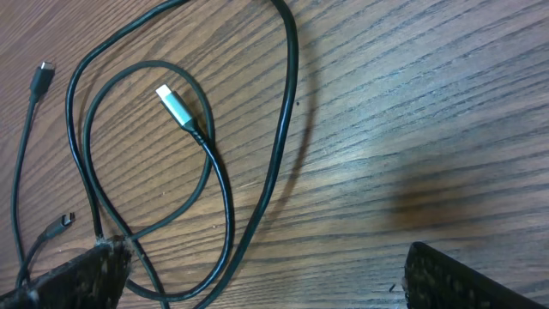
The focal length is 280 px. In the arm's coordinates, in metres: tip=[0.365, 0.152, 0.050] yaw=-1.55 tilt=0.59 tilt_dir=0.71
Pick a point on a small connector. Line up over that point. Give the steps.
Small connector: at (45, 72)
Spot straight below the gripper: (315, 219)
Offset right in the image ≈ -0.245 m
Offset up in the image ≈ 0.108 m
Image right, in the arm's axes = (cos(yaw), sin(yaw)) = (cos(-1.55), sin(-1.55)) = (0.021, -1.000)
Image up, in the arm's axes = (-sin(yaw), cos(yaw)) = (1.000, 0.021)
Move = offset right * image right + offset up * image up = -0.245 * (0.021, -1.000) + 0.108 * (1.000, 0.021) = (0.103, 0.247) m
New position = tip + move = (0.365, 0.152) + (0.103, 0.247) = (0.468, 0.399) m
Distance to move = sqrt(0.103^2 + 0.247^2) = 0.268 m
Lined up before the move (within 0.02 m)? 0.268 >= 0.02, so no
